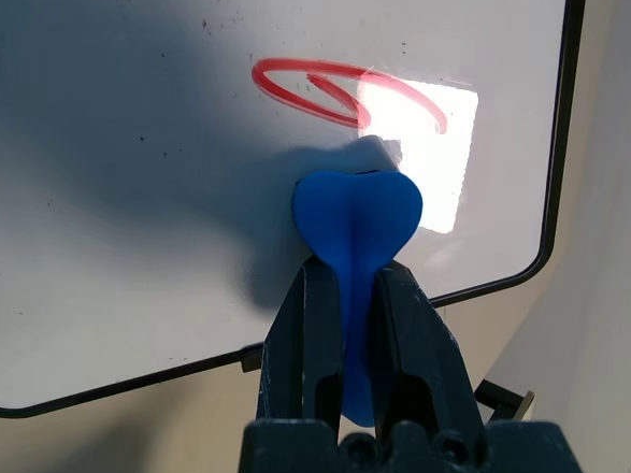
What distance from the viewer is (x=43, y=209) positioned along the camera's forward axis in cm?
10.9

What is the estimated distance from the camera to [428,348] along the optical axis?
0.083 meters

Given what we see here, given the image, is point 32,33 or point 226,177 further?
point 226,177

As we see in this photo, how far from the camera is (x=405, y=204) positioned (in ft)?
0.357

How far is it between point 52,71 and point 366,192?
0.078m

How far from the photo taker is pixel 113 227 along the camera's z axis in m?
0.119

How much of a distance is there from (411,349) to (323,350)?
1.7 cm

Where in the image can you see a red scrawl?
(344,89)

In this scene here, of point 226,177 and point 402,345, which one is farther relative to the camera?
point 226,177

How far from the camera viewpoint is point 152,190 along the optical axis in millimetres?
117

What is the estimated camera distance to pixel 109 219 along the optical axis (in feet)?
0.385

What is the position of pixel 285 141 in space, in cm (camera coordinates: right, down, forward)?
(-0.9, -2.8, 12.5)

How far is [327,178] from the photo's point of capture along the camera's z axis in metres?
0.109

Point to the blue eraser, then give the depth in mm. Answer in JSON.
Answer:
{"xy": [357, 210], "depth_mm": 109}

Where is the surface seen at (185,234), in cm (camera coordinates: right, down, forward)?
(-4.0, 0.0, 12.9)

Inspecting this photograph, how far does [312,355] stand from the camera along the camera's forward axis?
0.265ft

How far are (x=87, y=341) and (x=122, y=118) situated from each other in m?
0.074
